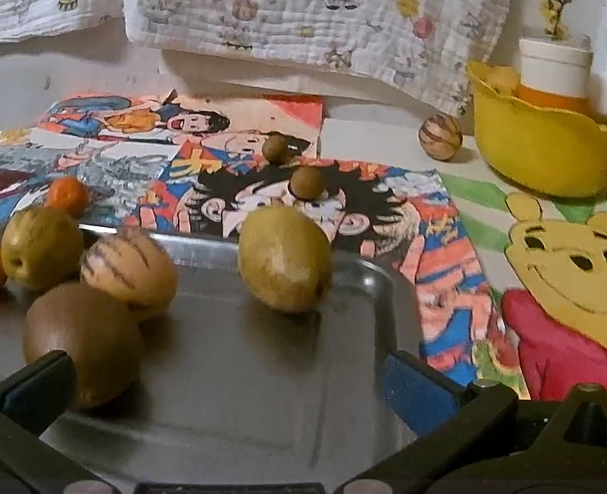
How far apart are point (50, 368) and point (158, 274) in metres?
0.142

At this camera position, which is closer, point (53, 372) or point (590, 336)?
point (53, 372)

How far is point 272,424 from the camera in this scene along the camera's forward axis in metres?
0.210

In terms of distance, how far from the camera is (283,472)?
18.8 cm

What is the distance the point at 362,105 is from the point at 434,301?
37.4 cm

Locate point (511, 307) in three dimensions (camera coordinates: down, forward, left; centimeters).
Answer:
(3.9, 29.3, -13.8)

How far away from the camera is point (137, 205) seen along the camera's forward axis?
376 millimetres

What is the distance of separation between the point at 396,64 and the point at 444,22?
0.265ft

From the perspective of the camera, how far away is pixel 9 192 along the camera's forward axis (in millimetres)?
364

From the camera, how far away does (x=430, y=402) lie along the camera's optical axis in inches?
4.20

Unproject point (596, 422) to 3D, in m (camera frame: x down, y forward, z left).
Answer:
(0.034, 0.076, -0.058)

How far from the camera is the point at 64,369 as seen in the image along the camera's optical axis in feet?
0.353

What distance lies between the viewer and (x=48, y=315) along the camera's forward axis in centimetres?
19.1

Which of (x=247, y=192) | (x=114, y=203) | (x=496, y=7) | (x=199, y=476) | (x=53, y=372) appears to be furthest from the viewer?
(x=496, y=7)

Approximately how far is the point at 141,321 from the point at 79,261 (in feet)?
0.195

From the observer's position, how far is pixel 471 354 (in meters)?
0.233

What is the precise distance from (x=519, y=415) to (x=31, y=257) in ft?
0.851

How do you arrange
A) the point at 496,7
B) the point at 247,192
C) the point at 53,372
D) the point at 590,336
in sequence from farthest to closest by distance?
1. the point at 496,7
2. the point at 247,192
3. the point at 590,336
4. the point at 53,372

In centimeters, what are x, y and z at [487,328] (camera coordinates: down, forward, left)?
(4.4, 24.7, -10.2)

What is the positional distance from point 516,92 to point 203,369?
1.416ft

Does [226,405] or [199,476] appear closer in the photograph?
[199,476]

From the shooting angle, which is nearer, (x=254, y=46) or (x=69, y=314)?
(x=69, y=314)

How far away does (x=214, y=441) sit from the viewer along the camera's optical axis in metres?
0.198
